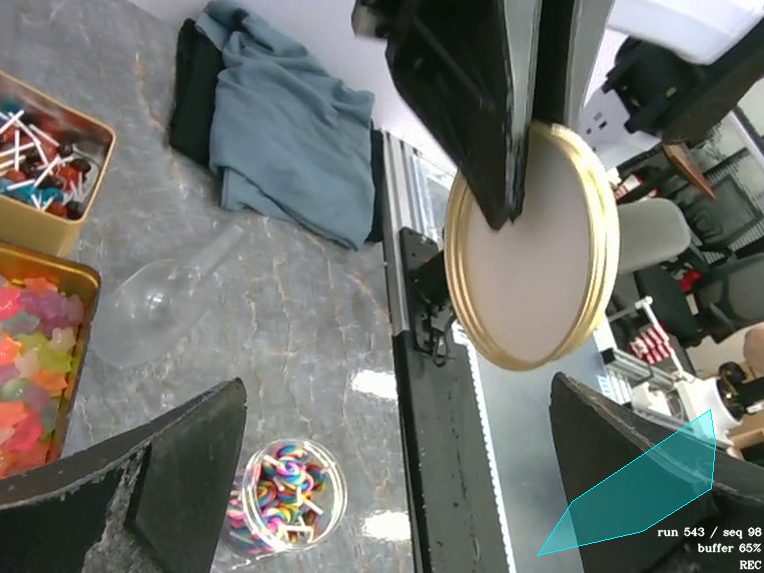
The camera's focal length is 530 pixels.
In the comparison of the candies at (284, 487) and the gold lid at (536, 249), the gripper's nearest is the gold lid.
